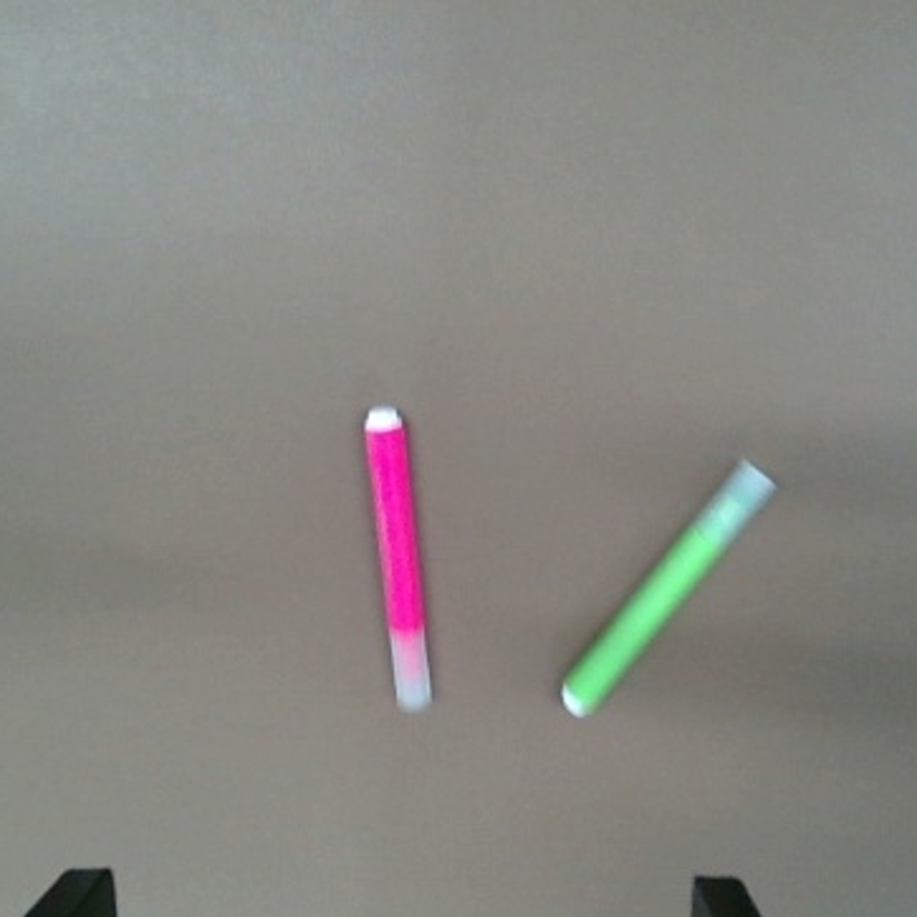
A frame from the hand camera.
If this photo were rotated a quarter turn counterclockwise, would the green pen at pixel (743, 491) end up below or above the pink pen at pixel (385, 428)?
Above
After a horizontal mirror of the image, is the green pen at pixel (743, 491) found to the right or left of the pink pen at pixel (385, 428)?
Left
